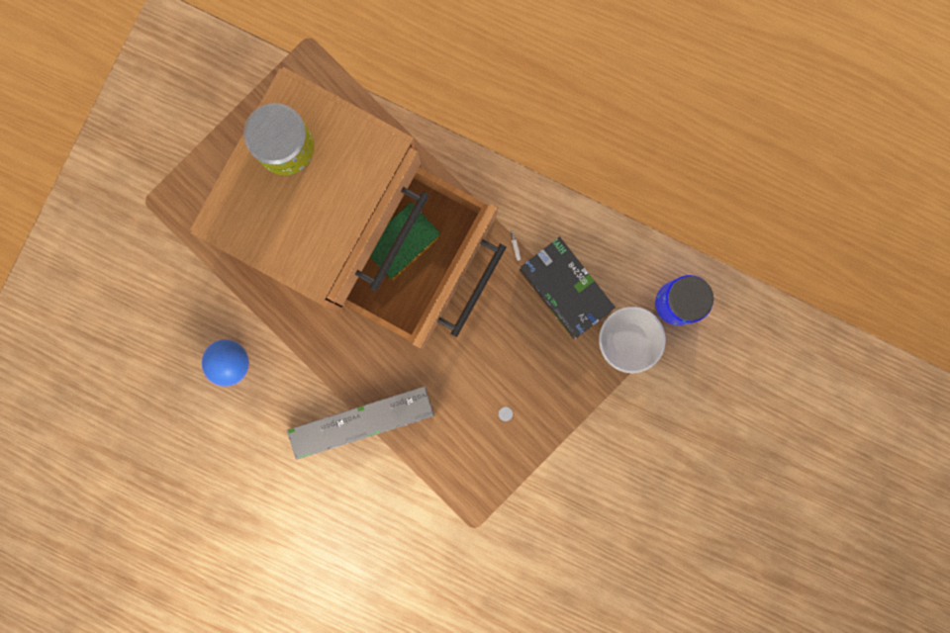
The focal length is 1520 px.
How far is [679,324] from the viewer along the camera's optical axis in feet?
7.045

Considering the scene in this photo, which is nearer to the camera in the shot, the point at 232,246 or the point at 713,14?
the point at 232,246

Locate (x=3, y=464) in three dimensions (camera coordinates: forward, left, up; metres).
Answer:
(2.175, 0.676, -0.212)

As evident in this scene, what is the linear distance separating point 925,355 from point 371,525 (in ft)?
3.976

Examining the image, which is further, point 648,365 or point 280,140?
point 648,365

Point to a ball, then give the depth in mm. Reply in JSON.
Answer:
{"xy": [225, 362], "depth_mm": 2114}

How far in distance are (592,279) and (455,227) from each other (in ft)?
0.705

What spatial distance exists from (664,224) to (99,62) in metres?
1.104

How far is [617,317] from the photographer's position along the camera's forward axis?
2.165m

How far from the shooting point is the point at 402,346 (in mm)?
2181

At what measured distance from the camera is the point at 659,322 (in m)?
2.148

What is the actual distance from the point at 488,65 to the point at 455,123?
0.125 meters

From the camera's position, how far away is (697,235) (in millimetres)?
2841

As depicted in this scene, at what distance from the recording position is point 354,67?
2852mm

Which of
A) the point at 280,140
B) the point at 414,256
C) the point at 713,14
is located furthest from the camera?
the point at 713,14

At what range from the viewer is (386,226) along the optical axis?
2.136m

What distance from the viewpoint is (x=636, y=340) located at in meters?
2.177

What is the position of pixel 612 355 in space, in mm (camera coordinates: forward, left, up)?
(2167, -196, -56)
